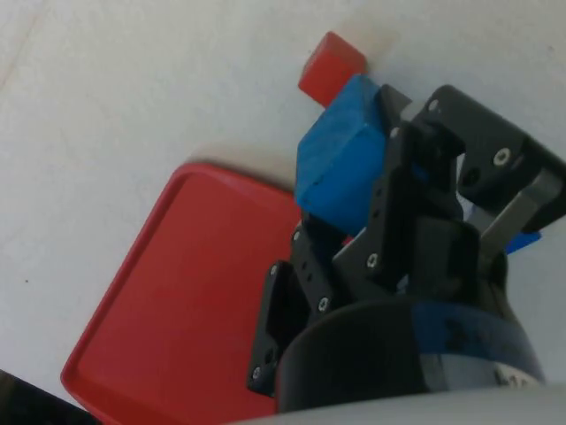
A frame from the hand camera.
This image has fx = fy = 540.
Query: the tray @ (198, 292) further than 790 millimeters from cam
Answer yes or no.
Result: no
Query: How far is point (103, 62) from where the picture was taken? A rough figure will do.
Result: 352 millimeters
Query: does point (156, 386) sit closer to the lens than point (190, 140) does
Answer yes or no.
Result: no
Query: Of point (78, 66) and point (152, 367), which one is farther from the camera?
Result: point (152, 367)
